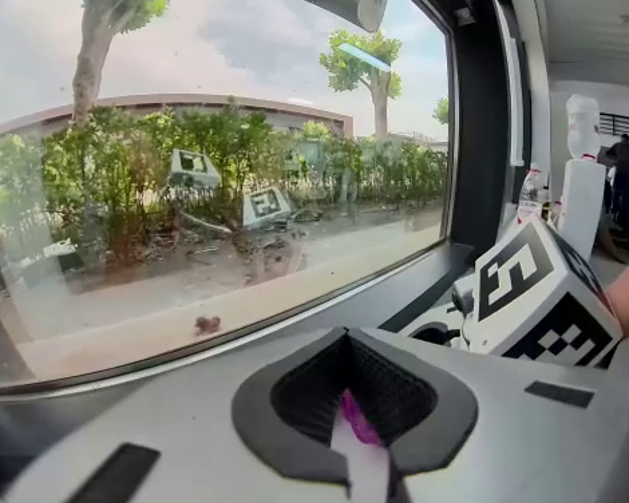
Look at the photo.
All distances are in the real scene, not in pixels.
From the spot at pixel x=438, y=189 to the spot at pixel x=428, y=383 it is 464 millimeters.
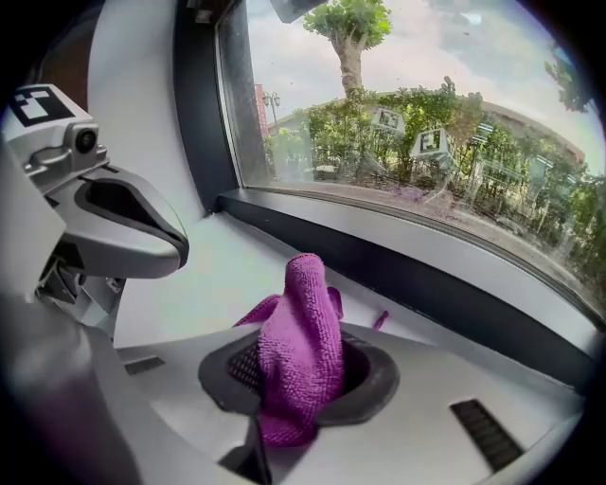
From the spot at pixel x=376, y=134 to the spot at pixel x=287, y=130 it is 174 millimeters.
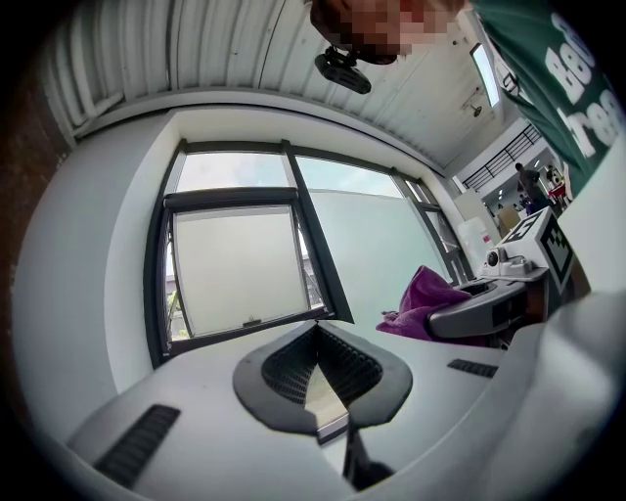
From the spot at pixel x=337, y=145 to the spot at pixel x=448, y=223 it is 2289 millimeters.
